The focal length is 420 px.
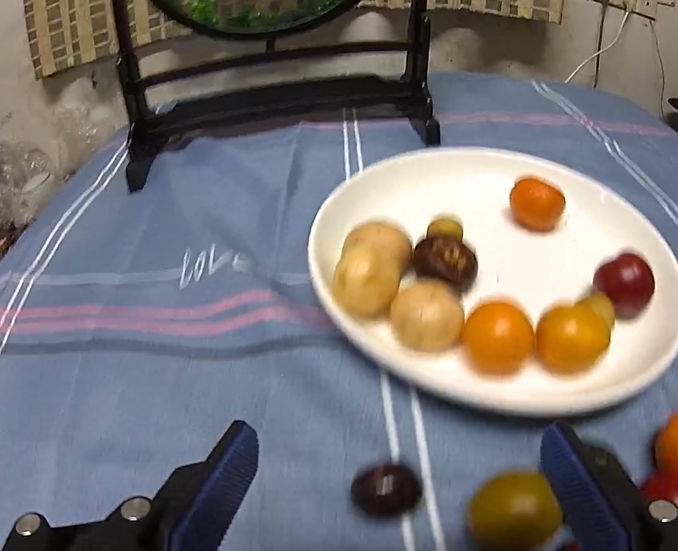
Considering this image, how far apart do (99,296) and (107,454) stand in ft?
0.44

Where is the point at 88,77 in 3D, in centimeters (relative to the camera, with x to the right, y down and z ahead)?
(-76.1, -59.6, 98.2)

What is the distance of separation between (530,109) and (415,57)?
179mm

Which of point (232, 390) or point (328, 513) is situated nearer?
point (328, 513)

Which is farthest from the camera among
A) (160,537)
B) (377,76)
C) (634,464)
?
(377,76)

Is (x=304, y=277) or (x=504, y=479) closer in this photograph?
(x=504, y=479)

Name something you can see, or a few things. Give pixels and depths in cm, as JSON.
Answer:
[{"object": "clothed table", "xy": [126, 357], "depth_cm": 23.8}]

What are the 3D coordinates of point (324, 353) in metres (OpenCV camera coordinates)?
(-0.008, 0.041, 0.220)

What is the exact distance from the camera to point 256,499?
172 millimetres

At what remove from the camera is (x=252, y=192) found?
1.209 ft

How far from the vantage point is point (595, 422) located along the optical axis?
18.1 centimetres

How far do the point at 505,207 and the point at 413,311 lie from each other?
0.539ft

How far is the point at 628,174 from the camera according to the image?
36.3 cm

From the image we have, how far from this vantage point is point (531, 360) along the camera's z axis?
209mm

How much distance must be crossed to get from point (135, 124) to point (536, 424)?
0.49 m

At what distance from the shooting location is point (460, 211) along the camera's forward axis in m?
0.32

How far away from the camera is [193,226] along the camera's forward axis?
334 mm

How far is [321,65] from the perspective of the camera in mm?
1026
